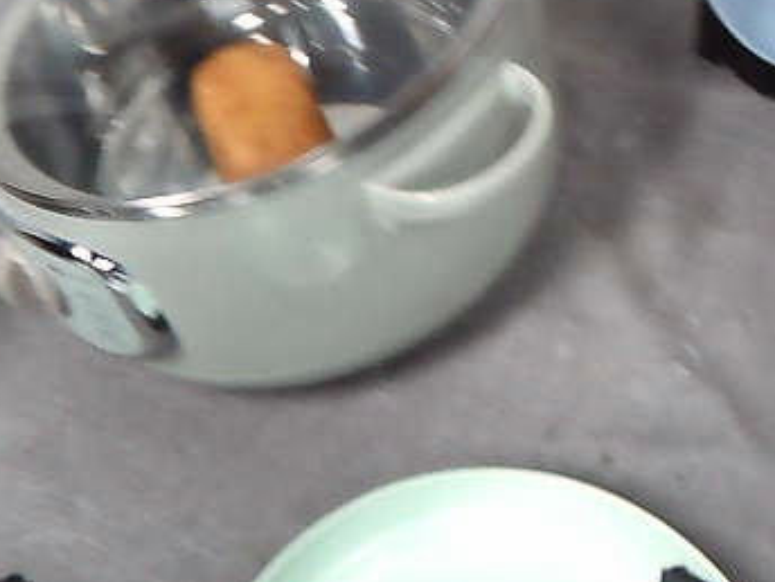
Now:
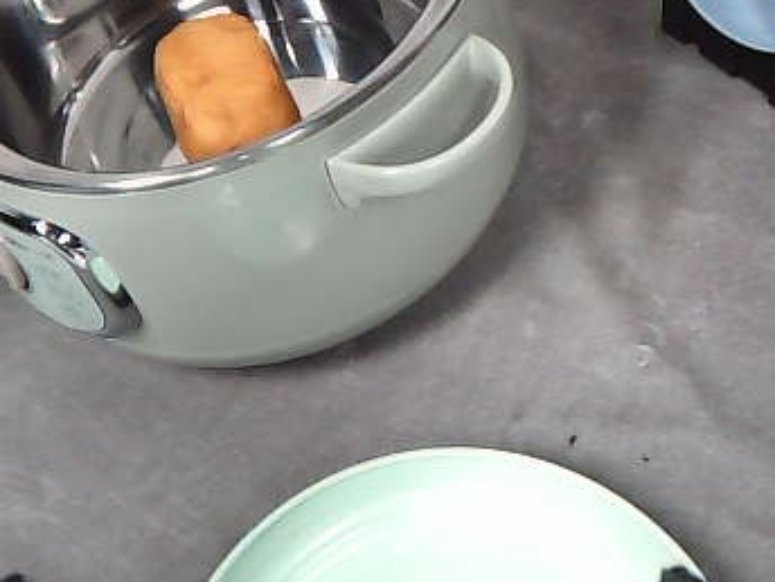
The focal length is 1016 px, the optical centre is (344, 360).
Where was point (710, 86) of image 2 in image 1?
[746, 108]
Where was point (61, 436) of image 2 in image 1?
[97, 457]
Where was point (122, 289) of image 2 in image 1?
[159, 313]
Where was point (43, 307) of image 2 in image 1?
[81, 332]
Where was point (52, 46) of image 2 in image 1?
[93, 75]
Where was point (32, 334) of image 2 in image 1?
[69, 358]
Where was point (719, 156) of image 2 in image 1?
[754, 177]
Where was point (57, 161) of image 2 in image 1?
[94, 188]
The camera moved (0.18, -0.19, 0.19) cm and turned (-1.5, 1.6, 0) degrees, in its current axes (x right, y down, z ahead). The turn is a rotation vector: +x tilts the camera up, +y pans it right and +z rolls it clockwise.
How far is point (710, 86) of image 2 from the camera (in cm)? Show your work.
In image 1: (746, 108)
Lens distortion: small
With the camera's turn undone = (746, 108) rotated by (1.5, -1.6, 0) degrees = (716, 82)
Disparity in x = 716 − 710 = 6 px, too small to triangulate
Estimated depth ≈ 47.7 cm
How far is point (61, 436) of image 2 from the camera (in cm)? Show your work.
In image 1: (97, 457)
Lens distortion: small
With the camera's turn undone = (97, 457) rotated by (1.5, -1.6, 0) degrees = (67, 431)
Disparity in x = 67 − 61 = 6 px, too small to triangulate
Estimated depth ≈ 45.9 cm
